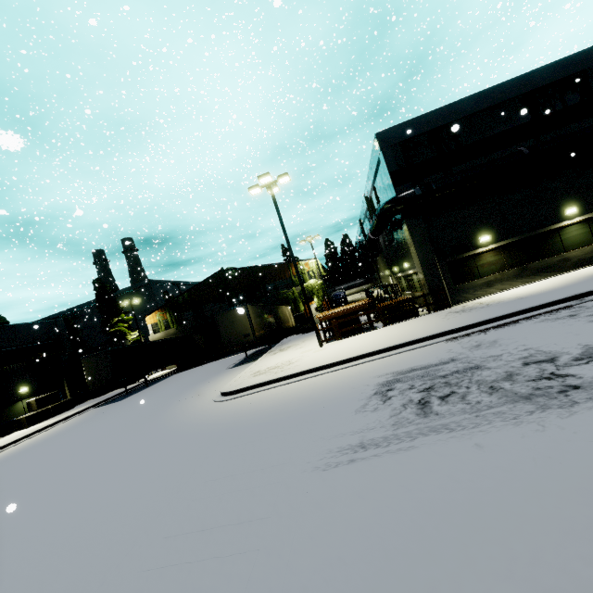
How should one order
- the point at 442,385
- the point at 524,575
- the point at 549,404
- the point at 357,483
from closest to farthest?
1. the point at 524,575
2. the point at 357,483
3. the point at 549,404
4. the point at 442,385

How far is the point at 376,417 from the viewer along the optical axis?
660cm

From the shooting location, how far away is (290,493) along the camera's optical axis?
4.88 meters

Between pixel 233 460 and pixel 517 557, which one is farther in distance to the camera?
pixel 233 460

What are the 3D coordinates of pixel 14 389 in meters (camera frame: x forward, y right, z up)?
(23.27, -22.14, -7.31)

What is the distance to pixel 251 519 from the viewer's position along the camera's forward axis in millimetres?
4543

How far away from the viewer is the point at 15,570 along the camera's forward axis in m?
5.18

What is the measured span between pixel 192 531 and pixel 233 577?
4.79 ft

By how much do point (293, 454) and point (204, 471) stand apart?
218cm

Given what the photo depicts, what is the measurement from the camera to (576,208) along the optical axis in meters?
16.1

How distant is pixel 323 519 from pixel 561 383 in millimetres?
5070

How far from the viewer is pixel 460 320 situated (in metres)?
12.4

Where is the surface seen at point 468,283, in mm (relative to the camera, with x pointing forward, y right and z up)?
(17062, 9891, 773)

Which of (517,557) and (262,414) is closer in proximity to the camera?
(517,557)

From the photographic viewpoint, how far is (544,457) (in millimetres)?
3916

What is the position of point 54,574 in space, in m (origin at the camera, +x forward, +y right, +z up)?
(4.73, -3.87, -4.43)

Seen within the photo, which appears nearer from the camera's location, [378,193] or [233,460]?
[233,460]

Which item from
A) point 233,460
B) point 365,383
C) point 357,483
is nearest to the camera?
point 357,483

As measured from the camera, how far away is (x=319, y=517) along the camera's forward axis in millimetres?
4121

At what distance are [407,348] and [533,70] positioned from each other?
681 inches

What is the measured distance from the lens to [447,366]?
831cm

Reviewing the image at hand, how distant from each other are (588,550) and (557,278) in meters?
16.2

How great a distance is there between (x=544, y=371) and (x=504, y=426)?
7.90ft
